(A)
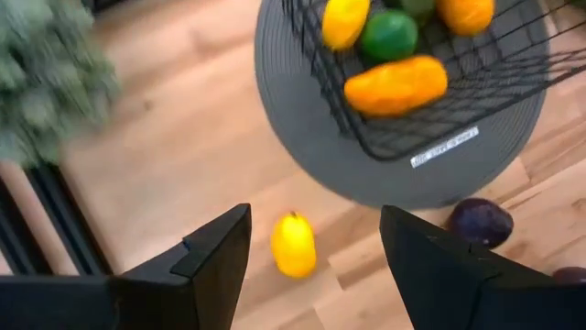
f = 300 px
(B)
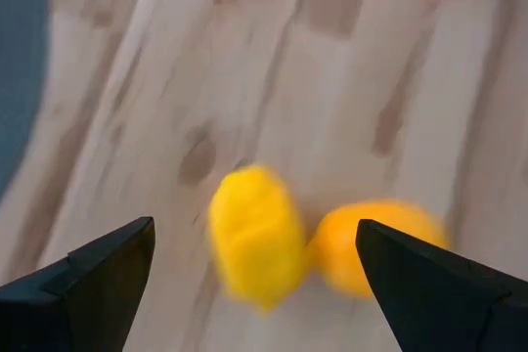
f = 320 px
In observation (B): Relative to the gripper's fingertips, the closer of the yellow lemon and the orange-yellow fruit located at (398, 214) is the yellow lemon.
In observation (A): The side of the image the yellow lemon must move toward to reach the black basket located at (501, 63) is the right.
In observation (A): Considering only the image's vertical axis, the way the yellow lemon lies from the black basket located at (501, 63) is down.
